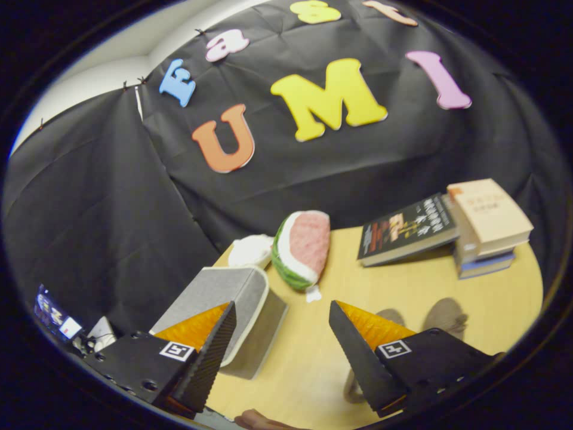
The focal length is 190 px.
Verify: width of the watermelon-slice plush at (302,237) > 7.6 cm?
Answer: Yes.
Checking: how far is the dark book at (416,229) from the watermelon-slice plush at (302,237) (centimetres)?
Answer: 29.7 cm.
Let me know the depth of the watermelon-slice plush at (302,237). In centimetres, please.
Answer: 50.1 cm.
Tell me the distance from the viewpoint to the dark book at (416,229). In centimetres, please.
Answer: 39.4 cm.
